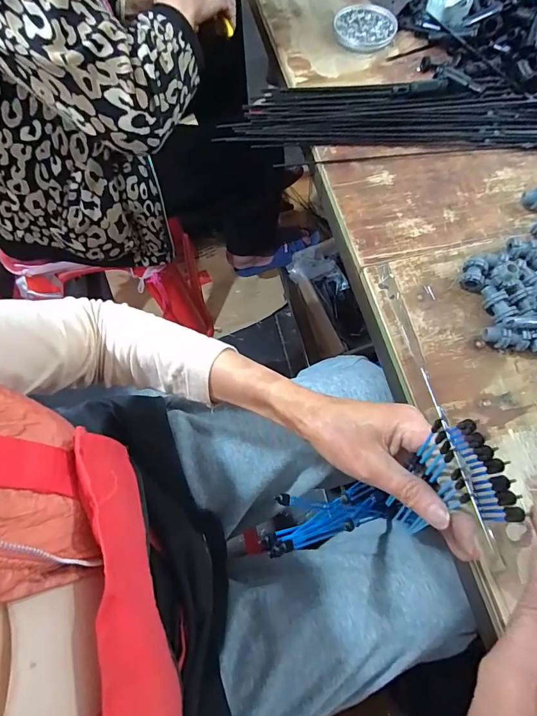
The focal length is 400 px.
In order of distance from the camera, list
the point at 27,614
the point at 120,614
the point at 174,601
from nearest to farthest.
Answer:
the point at 27,614
the point at 120,614
the point at 174,601

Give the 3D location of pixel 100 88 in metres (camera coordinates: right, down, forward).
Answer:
(-0.178, -0.289, 0.414)

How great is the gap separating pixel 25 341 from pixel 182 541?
0.27 meters

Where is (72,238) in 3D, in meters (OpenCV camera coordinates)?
(-0.332, -0.204, 0.671)

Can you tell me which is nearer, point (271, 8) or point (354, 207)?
point (354, 207)

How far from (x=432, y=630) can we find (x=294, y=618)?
13.0 cm

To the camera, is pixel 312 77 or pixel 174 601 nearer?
pixel 174 601

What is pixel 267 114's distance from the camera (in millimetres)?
503

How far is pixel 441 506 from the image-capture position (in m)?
0.26

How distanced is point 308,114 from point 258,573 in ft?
1.87

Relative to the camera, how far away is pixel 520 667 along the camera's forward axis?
0.17 meters

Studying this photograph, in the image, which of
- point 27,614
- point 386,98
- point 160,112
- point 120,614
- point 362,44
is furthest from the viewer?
point 362,44

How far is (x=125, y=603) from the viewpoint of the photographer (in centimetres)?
23.0

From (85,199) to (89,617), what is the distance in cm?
59.0

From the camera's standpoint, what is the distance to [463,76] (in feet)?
1.61

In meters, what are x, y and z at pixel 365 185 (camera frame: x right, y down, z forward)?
(0.117, -0.208, 0.464)

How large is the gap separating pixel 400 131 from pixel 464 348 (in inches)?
11.43

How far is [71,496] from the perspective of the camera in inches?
9.35

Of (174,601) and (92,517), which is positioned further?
(174,601)

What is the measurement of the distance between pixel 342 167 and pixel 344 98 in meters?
0.12

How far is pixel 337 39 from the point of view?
0.55 meters

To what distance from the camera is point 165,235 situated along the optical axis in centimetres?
74.5

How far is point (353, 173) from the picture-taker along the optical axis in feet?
1.54
